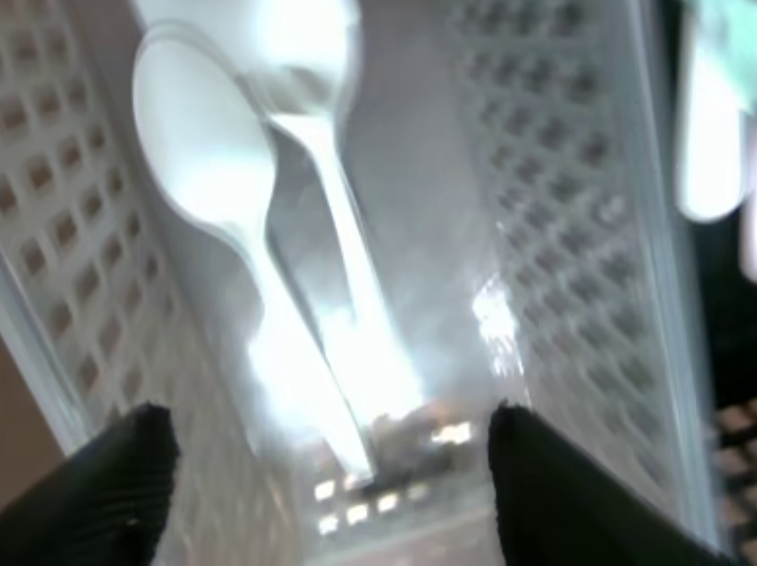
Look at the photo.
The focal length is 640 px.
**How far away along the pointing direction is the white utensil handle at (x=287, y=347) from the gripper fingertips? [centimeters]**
10.5 cm

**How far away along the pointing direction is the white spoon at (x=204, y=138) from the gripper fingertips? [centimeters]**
10.5 cm

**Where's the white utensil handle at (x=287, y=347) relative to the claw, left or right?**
left

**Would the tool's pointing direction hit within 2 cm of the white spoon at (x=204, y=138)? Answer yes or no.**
no

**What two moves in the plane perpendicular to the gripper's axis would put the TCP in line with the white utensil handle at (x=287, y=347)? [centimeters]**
left by 1.2 cm, down by 6.5 cm

